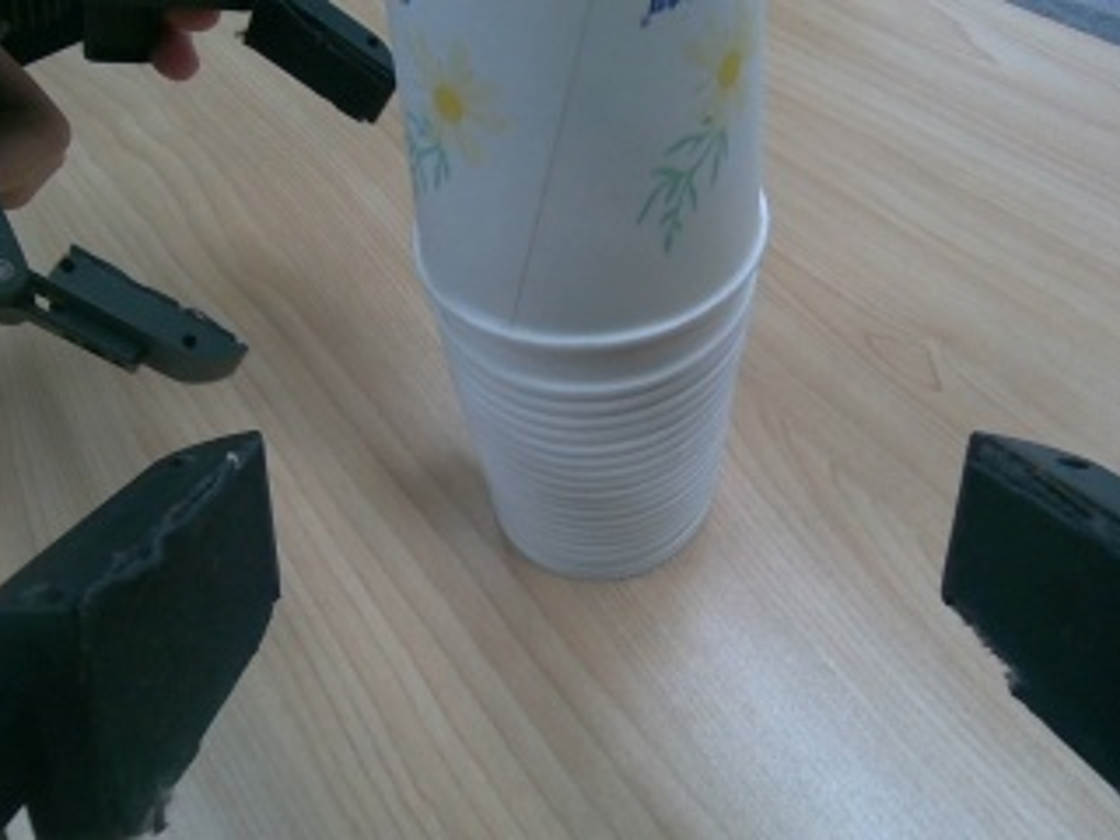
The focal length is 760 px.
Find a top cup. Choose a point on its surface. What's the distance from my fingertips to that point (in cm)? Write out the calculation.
Where the fingertips would meet: pixel (601, 463), depth ~ 11.2 cm
Top cup: pixel (582, 99), depth ~ 10.8 cm
Forward = object depth - fingertip depth = 10.8 - 11.2 = -0.4 cm
Right of the fingertips ~ -0.3 cm
Down from the fingertips ~ -5.2 cm
Total distance = sqrt(forward**2 + right**2 + down**2) = sqrt((-0.4)**2 + (-0.3)**2 + (-5.2)**2) = 5.2 cm
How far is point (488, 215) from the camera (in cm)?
12.6
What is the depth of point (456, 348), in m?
0.165
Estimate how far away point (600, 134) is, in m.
0.112
